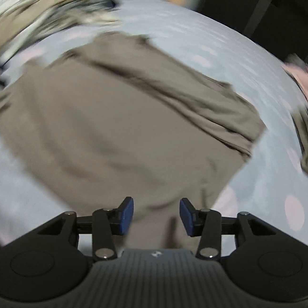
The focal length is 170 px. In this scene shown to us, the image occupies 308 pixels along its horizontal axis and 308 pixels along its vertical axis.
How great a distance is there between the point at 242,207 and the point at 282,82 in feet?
2.726

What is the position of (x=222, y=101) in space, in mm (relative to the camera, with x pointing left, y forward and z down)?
(-137, 330, -108)

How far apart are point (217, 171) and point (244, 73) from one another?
18.29 inches

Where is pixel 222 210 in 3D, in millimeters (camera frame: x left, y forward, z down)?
(-88, 208, 72)

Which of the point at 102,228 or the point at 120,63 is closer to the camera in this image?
the point at 102,228

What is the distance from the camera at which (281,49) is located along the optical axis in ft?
5.168

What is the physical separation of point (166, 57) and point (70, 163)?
0.336m

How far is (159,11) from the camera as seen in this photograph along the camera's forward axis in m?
0.785

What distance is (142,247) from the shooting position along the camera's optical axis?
0.163 m

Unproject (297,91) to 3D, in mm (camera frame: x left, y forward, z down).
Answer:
(-817, 720, -370)

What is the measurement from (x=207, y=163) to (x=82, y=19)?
0.566 meters

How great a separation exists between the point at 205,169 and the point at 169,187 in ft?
0.202

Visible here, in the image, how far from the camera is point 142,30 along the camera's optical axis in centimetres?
48.5

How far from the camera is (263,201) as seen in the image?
0.765 ft

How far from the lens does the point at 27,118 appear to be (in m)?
0.207

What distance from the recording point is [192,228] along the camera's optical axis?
0.089m

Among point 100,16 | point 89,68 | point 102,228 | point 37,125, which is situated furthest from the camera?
point 100,16

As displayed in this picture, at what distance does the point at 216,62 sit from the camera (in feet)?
1.574

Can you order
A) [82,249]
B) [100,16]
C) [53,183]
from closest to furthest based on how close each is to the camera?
[82,249], [53,183], [100,16]

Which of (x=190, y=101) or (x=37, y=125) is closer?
(x=37, y=125)

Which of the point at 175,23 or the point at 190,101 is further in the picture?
the point at 175,23

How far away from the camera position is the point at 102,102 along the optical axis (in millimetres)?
253

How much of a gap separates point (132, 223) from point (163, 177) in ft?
0.222
